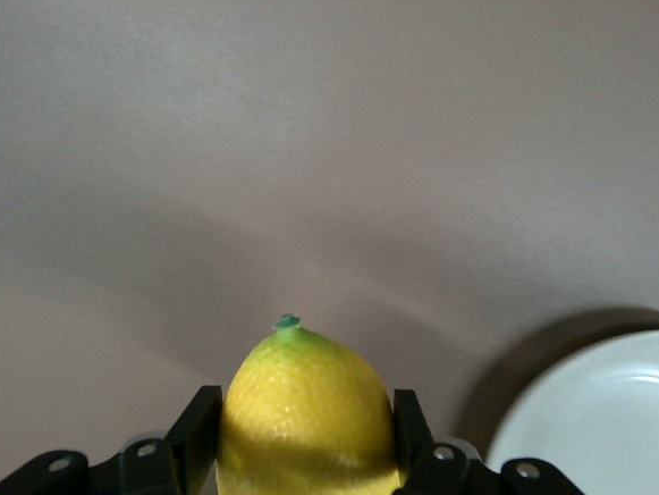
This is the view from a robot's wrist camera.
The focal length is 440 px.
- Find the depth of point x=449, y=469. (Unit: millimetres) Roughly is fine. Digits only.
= 105
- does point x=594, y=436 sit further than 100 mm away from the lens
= Yes.
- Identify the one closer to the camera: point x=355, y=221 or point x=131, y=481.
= point x=131, y=481
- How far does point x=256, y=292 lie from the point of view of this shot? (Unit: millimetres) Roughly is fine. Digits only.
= 259
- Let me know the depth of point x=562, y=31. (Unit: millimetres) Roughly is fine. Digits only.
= 232
